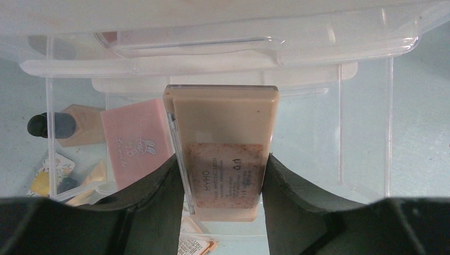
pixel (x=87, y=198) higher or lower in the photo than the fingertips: lower
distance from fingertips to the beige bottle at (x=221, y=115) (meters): 0.057
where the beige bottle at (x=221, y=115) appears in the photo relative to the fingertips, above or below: above
